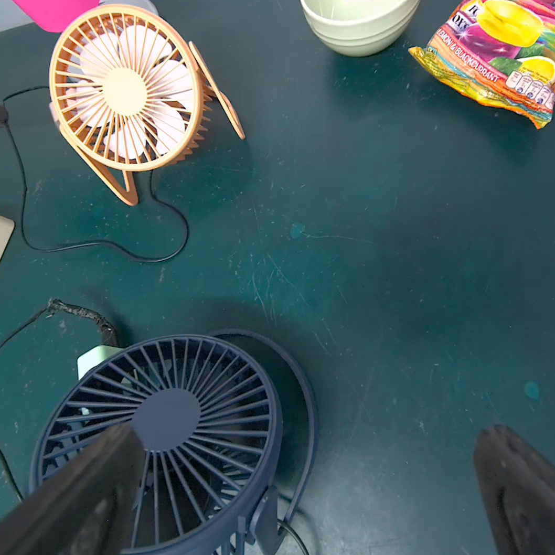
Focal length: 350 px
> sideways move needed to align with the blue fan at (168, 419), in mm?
77 mm to the left
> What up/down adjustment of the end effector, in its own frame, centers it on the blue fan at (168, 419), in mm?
86 mm down
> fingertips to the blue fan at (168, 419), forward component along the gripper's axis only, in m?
0.077 m
